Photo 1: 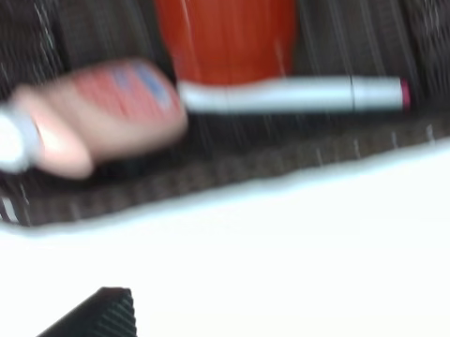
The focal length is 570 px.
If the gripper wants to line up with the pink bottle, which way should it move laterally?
Left
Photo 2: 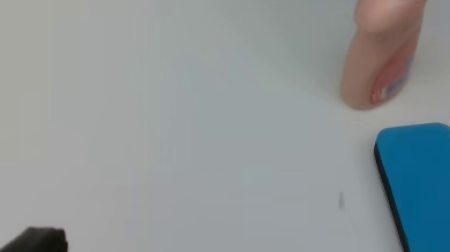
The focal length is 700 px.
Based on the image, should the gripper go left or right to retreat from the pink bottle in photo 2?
Left
